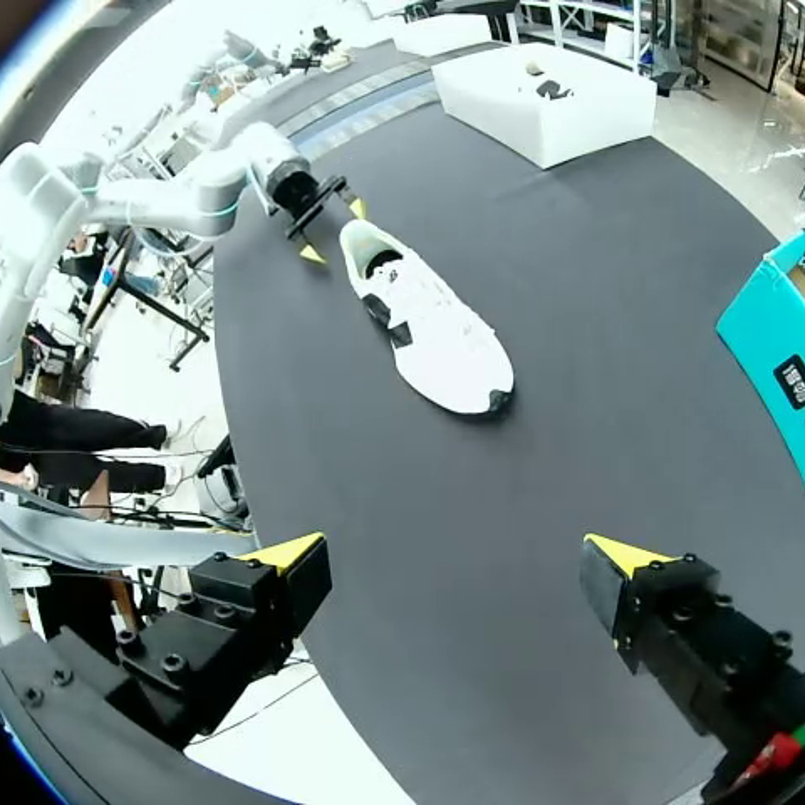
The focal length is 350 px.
the sneaker at (451, 359) physical width (centimetres)	9.7
depth at the sneaker at (451, 359) (centimetres)	38.4
